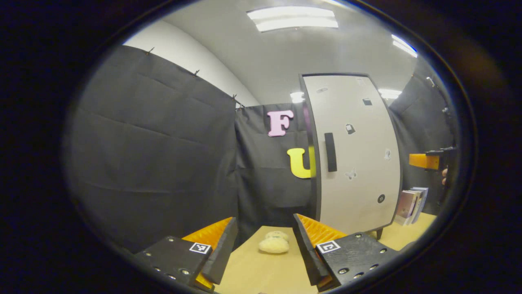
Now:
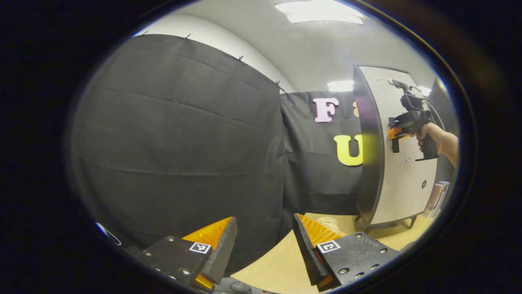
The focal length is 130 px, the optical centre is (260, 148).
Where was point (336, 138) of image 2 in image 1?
[289, 151]
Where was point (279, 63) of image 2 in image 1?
[243, 75]
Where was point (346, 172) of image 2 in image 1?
[301, 184]
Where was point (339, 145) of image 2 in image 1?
[293, 159]
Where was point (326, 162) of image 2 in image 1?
[280, 176]
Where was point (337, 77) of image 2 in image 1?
[297, 87]
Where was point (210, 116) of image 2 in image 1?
[157, 135]
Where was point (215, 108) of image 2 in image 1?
[163, 127]
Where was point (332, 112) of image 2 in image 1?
[286, 125]
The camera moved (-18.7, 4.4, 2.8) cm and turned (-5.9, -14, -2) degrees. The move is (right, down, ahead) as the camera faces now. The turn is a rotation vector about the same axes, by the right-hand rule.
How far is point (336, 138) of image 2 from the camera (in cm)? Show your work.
Match in image 1: (289, 151)
Lens distortion: too large to triangulate
Estimated depth ≈ 130.9 cm
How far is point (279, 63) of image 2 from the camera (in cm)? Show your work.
Match in image 1: (243, 75)
Lens distortion: too large to triangulate
Estimated depth ≈ 261.0 cm
